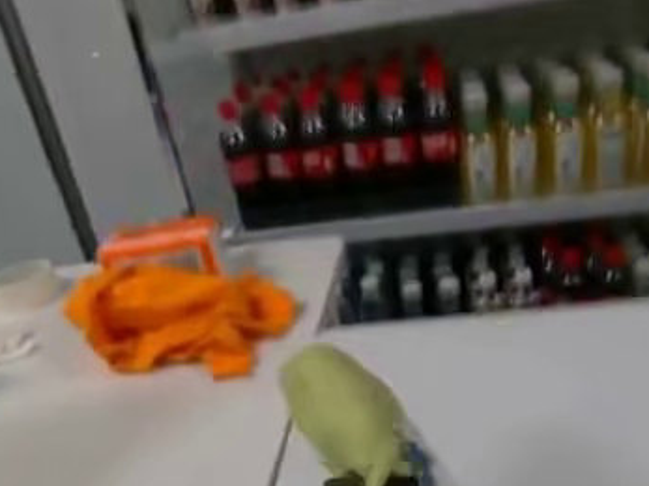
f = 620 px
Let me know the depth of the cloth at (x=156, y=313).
roughly 681 mm
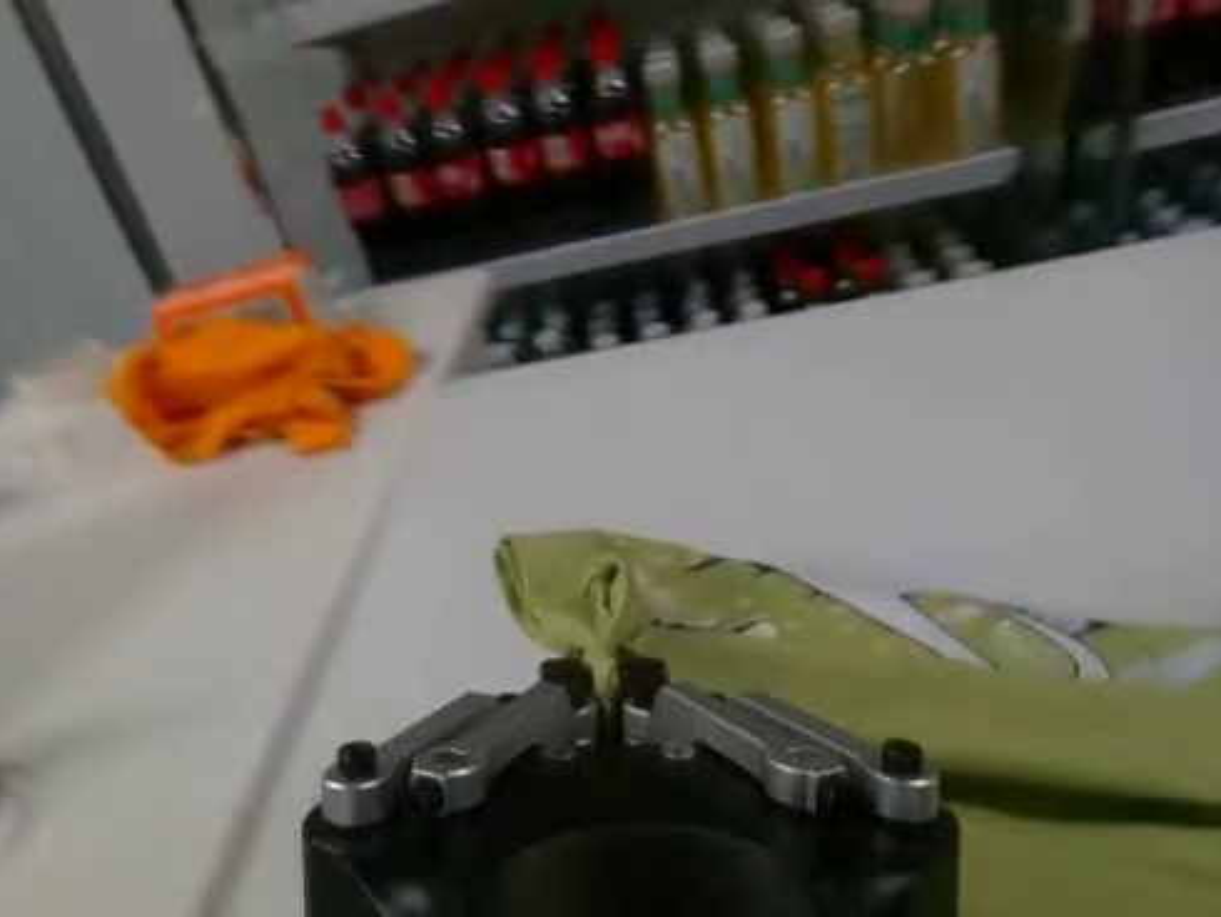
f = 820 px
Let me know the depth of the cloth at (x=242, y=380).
roughly 672 mm
